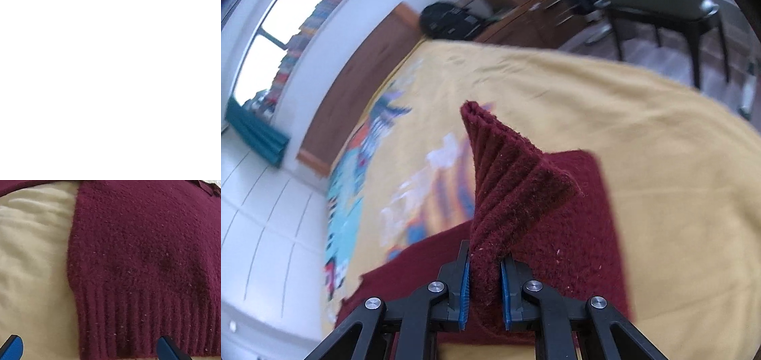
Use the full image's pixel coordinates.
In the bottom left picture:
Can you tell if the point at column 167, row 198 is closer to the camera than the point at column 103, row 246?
nope
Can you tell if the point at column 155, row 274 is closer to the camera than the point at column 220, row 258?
yep
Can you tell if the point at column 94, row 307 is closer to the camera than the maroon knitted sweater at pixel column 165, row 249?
yep
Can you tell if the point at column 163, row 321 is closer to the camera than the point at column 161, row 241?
yep
